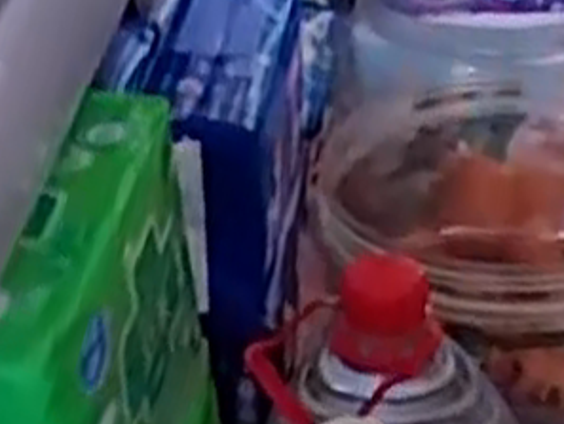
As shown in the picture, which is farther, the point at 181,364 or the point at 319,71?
the point at 319,71

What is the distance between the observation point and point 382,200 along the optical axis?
91.2 centimetres

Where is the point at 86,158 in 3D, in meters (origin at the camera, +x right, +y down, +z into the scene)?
(-0.068, -0.018, 0.502)

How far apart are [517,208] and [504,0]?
179 mm

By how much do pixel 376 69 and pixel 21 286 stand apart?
489 mm

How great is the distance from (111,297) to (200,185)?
0.140 meters

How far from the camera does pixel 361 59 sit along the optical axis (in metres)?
0.895

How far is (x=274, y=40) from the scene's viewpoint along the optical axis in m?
0.660

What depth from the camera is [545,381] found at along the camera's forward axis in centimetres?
80.4

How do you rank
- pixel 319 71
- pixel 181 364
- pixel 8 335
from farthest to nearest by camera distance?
pixel 319 71 → pixel 181 364 → pixel 8 335

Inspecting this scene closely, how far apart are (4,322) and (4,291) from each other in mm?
18

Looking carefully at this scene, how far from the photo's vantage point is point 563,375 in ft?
2.627

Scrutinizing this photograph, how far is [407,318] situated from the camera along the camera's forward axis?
1.714ft

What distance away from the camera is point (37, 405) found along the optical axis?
41.4 cm

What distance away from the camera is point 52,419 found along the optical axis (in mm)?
421

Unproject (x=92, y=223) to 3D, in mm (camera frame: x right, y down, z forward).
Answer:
(-61, 4, 462)

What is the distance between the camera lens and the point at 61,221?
47.0 centimetres

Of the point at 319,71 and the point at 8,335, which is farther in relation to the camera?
the point at 319,71

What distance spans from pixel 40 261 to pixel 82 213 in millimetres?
29

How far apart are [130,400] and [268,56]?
8.81 inches

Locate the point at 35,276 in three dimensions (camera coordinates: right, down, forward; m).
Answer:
(-0.076, 0.020, 0.442)

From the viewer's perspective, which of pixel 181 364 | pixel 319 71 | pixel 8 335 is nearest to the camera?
pixel 8 335
